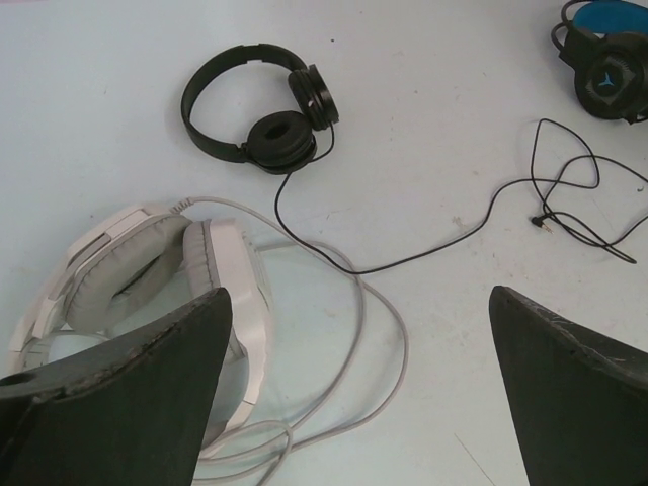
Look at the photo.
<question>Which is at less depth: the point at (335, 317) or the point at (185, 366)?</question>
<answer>point at (185, 366)</answer>
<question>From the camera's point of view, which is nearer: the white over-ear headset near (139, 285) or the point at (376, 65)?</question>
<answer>white over-ear headset near (139, 285)</answer>
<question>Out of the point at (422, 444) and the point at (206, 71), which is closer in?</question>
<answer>point at (422, 444)</answer>
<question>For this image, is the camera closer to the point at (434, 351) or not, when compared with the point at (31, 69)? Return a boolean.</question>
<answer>true</answer>
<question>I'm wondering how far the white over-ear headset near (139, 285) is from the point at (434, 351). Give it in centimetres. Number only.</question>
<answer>26.0</answer>
